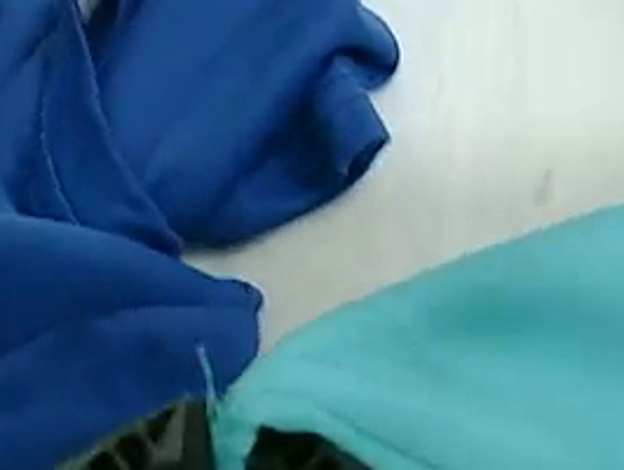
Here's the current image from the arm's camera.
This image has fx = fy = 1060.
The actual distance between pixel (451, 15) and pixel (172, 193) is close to 84 mm.
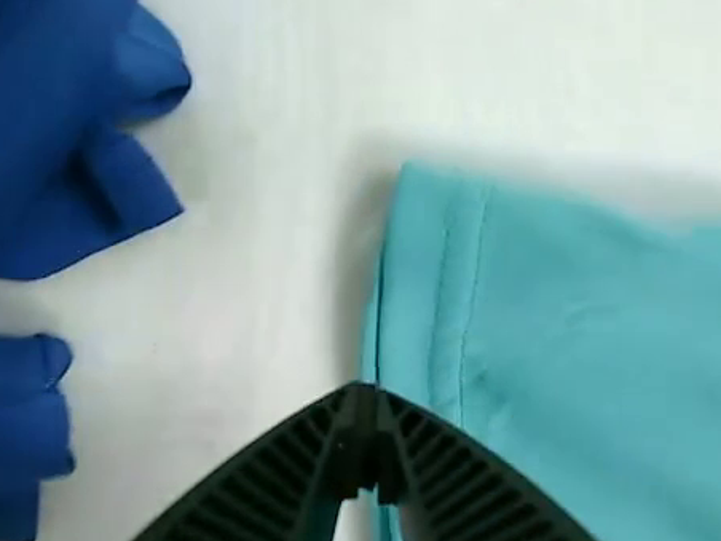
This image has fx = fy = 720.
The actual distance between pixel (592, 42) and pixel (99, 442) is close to 153 mm.
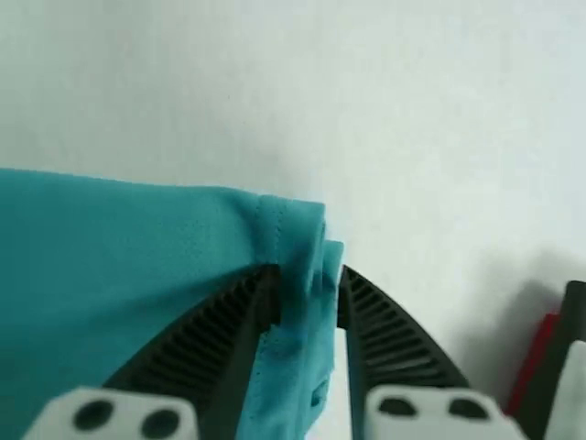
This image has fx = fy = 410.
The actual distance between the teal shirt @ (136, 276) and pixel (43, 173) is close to 47 mm.
